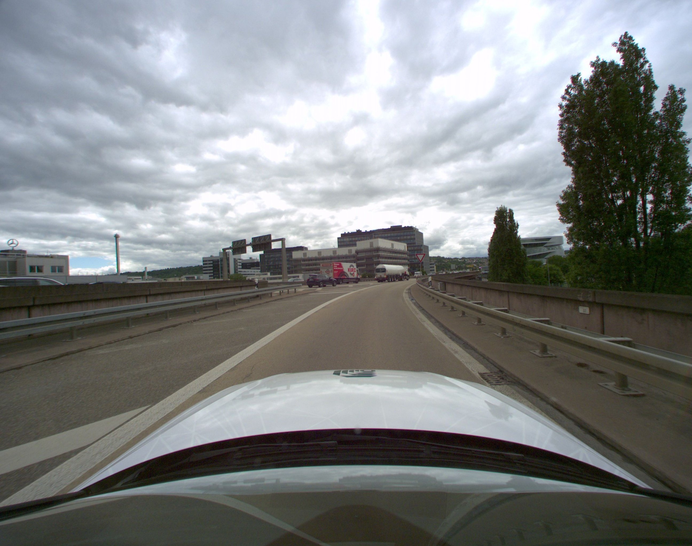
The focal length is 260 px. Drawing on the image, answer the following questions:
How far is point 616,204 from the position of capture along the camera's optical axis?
18.0m

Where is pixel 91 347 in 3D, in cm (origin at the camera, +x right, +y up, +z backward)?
(-549, -159, -548)

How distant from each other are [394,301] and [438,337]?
7.76 m

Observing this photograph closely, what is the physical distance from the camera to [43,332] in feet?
16.8

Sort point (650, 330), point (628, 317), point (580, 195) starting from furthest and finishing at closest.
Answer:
point (580, 195)
point (628, 317)
point (650, 330)

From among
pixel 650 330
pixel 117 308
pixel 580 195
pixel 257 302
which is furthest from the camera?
pixel 580 195

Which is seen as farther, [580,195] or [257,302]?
[580,195]

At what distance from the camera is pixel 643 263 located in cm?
1368

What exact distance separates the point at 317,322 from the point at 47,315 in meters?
6.61

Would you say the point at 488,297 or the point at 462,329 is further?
the point at 488,297

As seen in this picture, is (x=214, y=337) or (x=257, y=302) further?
(x=257, y=302)

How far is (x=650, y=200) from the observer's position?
1611 cm

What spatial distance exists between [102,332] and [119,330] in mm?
340

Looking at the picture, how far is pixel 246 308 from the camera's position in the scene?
11869mm

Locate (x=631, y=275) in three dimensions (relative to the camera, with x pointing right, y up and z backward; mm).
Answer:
(15505, -235, -14288)

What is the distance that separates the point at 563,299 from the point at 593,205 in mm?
14898

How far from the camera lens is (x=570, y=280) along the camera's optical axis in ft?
55.4

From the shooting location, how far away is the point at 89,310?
282 inches

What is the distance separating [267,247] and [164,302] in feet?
112

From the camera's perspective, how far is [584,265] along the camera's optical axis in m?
16.1

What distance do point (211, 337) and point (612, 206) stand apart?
77.1 ft

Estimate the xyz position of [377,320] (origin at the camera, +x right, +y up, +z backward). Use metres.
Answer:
(0.88, -1.59, -8.50)

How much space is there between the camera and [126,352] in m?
5.25
